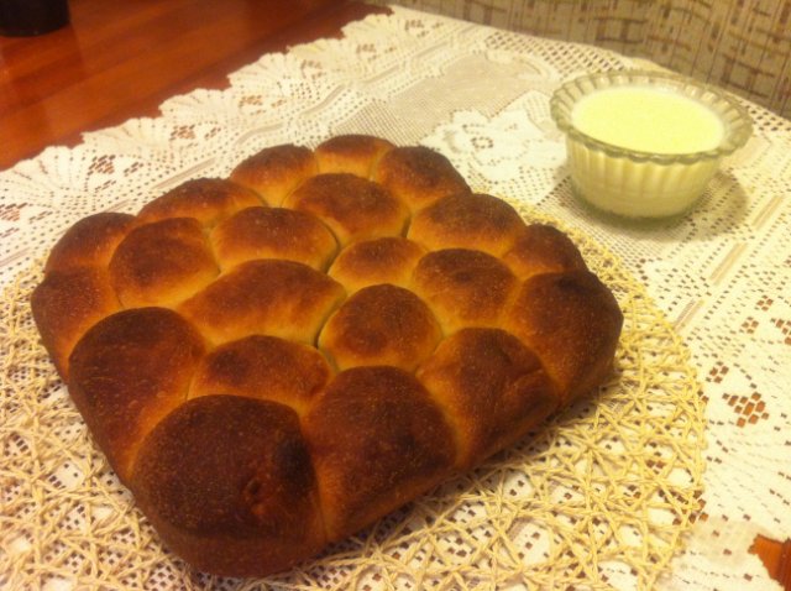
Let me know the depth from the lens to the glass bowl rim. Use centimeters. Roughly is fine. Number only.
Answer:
69
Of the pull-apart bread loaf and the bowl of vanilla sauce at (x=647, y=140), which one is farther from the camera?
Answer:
bowl of vanilla sauce
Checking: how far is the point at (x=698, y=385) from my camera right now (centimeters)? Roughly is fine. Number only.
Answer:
54
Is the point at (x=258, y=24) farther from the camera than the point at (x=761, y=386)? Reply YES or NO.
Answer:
YES.
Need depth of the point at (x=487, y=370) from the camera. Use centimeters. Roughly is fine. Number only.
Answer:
50
